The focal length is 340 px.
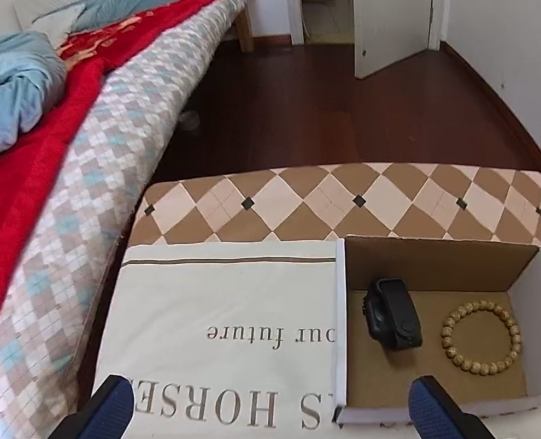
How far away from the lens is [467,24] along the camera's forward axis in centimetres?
139.0

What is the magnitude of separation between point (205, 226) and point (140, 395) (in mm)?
186

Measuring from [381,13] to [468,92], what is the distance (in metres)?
0.575

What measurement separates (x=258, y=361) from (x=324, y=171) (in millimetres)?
231

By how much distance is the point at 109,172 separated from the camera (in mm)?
458

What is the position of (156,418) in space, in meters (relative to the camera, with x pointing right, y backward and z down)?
(-0.095, -0.227, 0.158)

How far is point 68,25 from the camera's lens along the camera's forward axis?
1407 millimetres

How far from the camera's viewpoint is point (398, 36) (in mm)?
1535

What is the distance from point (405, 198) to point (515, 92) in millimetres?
1304

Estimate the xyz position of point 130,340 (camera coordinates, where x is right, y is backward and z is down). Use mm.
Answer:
(-131, -278, 108)

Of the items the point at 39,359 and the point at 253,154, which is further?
the point at 253,154

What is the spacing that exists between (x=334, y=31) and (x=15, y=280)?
2345 mm

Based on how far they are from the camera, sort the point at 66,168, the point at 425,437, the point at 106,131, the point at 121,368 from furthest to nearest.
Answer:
the point at 106,131 > the point at 66,168 > the point at 121,368 > the point at 425,437

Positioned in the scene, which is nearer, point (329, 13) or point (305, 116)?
point (305, 116)

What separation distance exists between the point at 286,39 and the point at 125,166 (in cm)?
180.8

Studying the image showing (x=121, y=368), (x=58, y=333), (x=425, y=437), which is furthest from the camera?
(x=58, y=333)

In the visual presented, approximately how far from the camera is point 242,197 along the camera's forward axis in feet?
1.243

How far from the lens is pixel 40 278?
323 mm

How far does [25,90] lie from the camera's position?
461 mm

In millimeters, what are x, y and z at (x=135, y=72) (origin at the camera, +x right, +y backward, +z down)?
(-294, -656, -338)

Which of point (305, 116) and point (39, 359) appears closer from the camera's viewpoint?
point (39, 359)

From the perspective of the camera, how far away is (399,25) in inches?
58.84

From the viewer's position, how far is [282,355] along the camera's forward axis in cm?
25.4
